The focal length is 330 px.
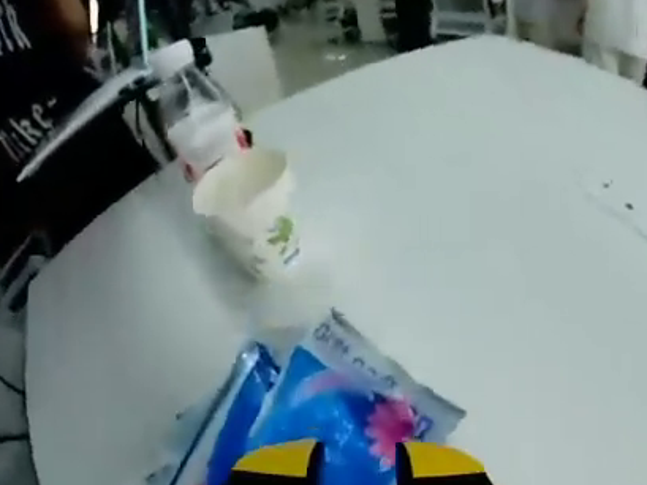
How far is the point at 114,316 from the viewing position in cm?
27.2

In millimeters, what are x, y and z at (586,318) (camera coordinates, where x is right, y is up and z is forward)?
(181, -48, 175)

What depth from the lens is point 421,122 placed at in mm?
391

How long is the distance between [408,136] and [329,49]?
3.67m

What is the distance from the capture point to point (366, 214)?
0.947 ft

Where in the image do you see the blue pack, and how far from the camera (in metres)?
(340, 432), 0.145 metres

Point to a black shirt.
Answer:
[16,60]

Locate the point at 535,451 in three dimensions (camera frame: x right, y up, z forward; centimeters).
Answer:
(11.7, -11.3, 13.0)

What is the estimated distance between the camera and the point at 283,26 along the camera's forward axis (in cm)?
405.7

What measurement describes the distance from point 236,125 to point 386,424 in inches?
9.07

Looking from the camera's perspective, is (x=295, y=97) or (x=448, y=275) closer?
(x=448, y=275)

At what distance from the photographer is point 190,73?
212 mm

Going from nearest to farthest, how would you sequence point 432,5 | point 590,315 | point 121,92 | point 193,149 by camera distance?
point 590,315
point 193,149
point 121,92
point 432,5

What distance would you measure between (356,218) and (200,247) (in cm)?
15.0

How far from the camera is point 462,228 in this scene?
0.835 ft

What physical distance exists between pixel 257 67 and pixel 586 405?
1.90 meters

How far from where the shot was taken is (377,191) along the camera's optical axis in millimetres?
308

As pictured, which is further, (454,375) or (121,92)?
(121,92)

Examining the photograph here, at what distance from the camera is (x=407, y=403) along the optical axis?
14.3 centimetres

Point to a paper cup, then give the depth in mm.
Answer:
(252, 209), 201 mm

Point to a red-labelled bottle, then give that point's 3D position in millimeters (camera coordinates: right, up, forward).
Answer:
(208, 127), at (-86, 87, 229)
